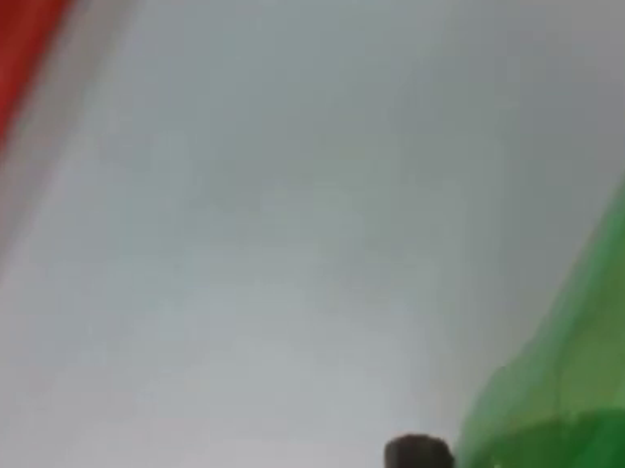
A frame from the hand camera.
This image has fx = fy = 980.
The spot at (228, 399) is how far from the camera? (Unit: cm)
24.7
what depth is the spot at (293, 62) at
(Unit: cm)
23.9
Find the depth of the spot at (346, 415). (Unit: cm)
24.7
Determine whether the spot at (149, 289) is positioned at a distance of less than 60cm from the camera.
yep
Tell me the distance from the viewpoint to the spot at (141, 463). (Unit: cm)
24.8
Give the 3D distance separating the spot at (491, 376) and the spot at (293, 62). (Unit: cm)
9.2
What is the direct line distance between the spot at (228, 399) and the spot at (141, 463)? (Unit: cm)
2.7
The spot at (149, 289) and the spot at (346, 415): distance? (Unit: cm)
5.9
